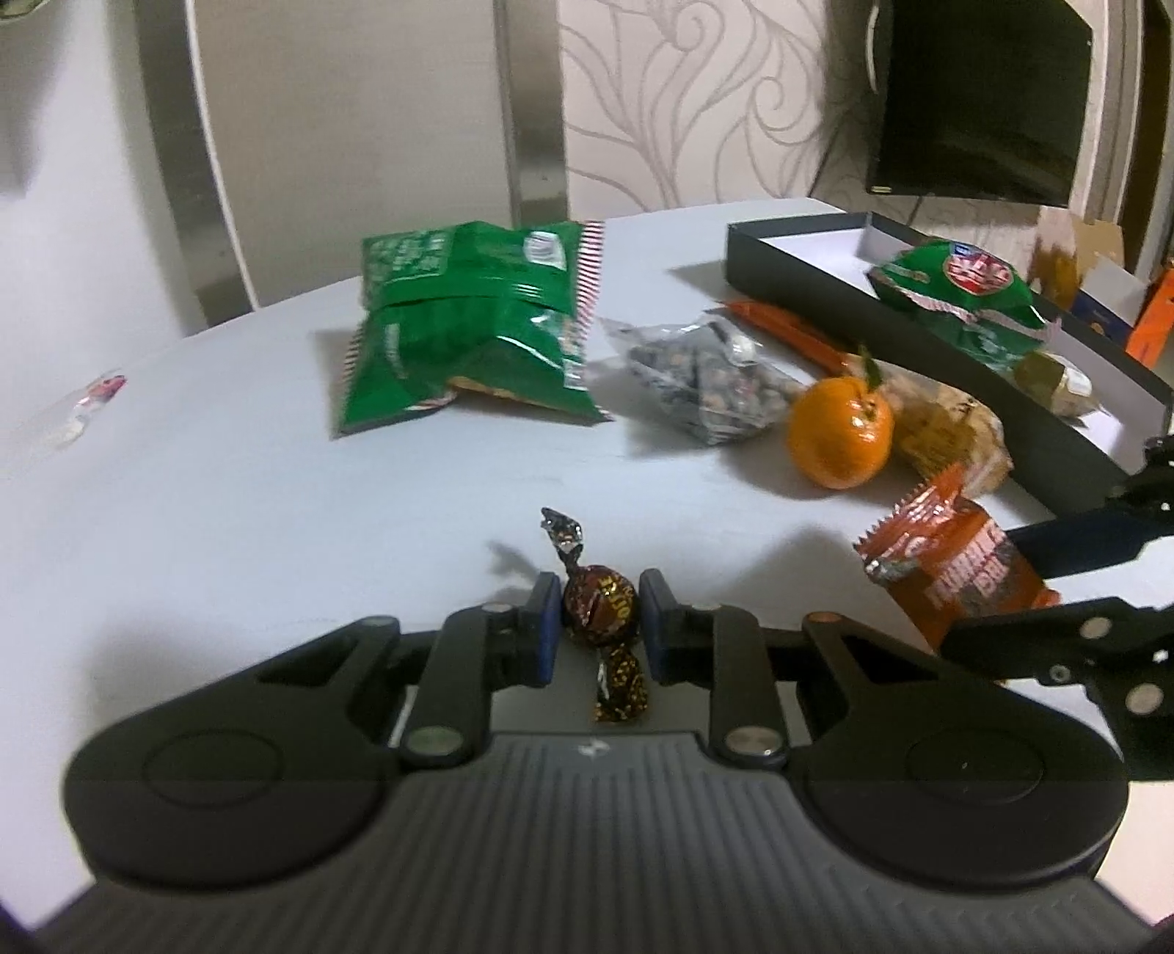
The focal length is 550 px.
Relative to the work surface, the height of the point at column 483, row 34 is seven inches.
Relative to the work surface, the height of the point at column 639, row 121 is three inches.
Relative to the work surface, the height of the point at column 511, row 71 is six inches.
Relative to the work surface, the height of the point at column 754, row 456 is zero inches.
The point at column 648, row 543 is zero inches above the work surface.
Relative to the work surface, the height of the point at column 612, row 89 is five inches.
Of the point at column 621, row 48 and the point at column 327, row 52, the point at column 621, row 48 is lower.
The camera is six inches above the work surface.
